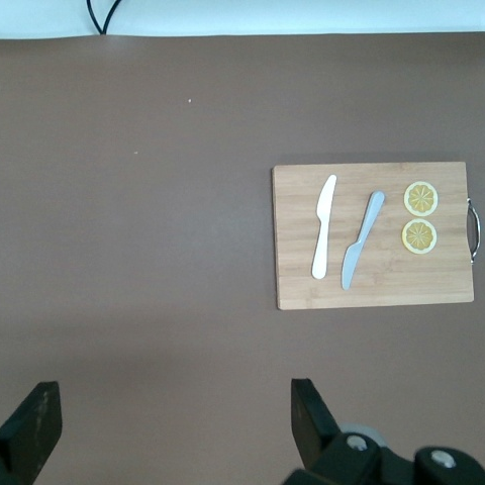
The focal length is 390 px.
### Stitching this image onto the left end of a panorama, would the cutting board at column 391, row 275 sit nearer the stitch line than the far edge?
yes

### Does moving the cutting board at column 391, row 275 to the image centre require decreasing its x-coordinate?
yes

